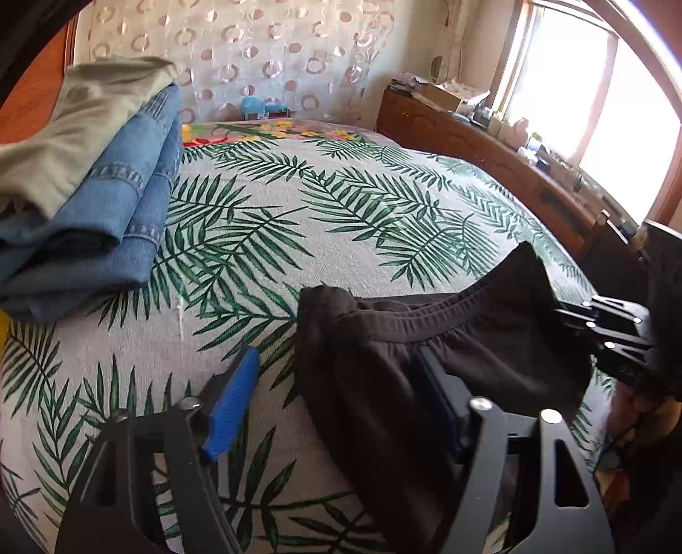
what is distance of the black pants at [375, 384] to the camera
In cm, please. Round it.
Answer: 10 centimetres.
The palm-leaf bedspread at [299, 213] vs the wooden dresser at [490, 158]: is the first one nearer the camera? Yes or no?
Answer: Yes.
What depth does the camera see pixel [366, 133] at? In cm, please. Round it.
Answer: 128 centimetres.
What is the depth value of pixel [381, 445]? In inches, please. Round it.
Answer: 4 inches.
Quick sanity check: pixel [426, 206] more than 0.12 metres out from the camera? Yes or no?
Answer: Yes.
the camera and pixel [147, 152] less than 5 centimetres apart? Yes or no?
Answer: No.
